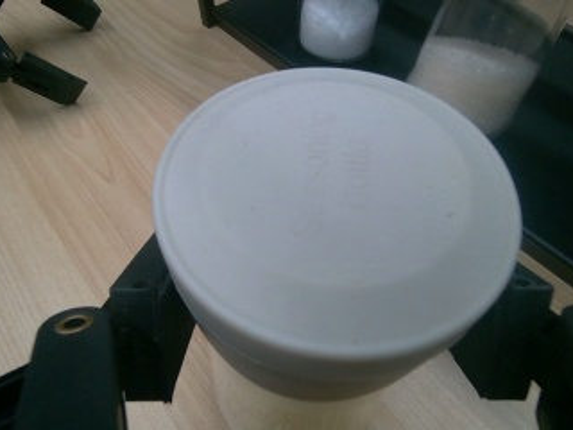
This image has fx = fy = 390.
Locate the broad white lid and estimate the distance from the camera (cm).
335,210, 6.3 cm
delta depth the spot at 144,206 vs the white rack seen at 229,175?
I can't see the white rack here.
Tell me how far into the scene the spot at 111,25 sits, measured from the camera.
About 30.9 cm.
Guess how far the spot at 532,289 is from the lens.
About 7.1 cm.
